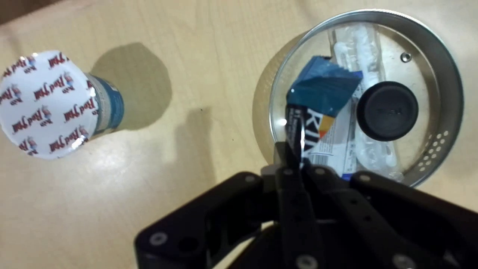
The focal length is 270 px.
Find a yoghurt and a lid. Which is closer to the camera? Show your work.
Yoghurt: at (49, 104), depth ≈ 25.4 cm
Lid: at (450, 108), depth ≈ 30.6 cm
Compare the depths: 25.4 < 30.6
Closer to the camera: yoghurt
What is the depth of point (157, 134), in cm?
33.8
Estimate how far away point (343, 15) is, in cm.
28.3
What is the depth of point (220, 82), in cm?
32.8
